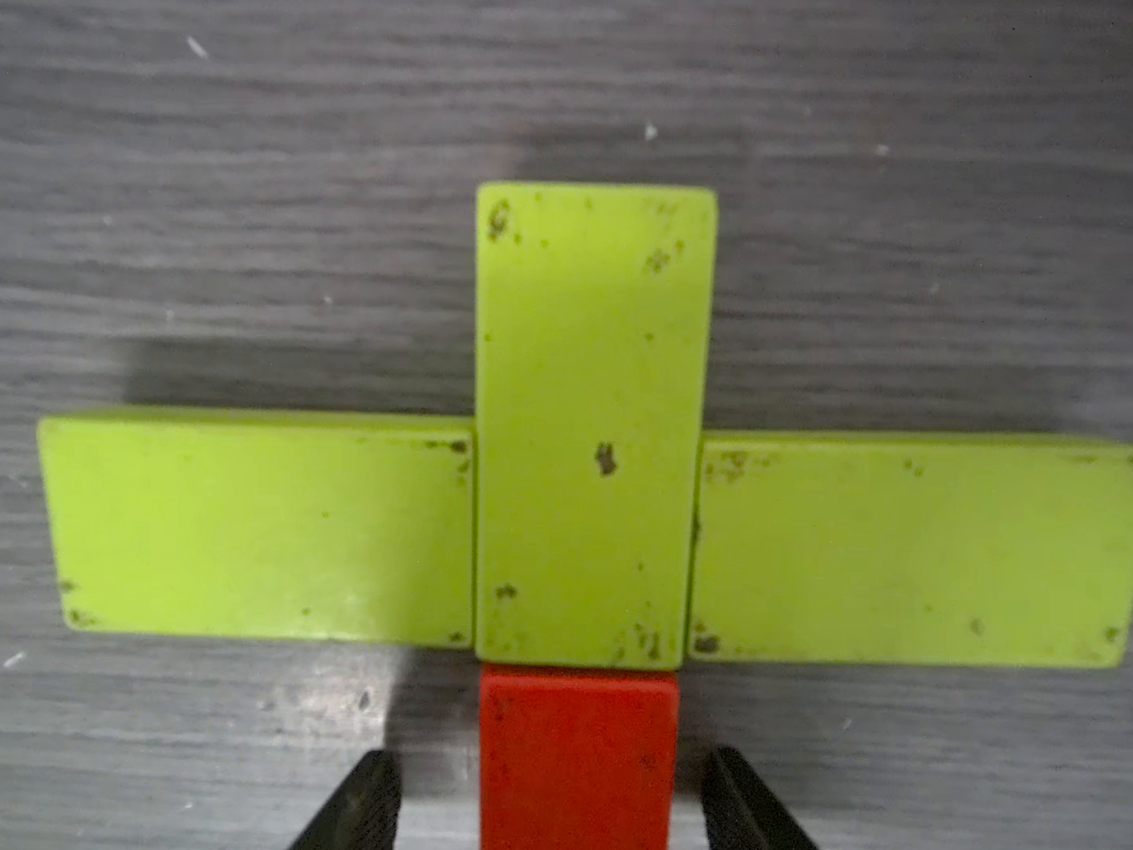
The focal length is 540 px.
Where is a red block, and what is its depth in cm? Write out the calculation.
Pixel: (577, 799)
Opposite edges: (480, 804), (672, 804)
Size in the image = 672 - 480 = 192 px
True size ≈ 2.8 cm
Depth = focal length · true size / size in the image = 540 · 2.8 / 192 = 7.9 cm
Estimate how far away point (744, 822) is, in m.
0.076
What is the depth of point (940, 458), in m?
0.070
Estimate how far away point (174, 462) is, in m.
0.071
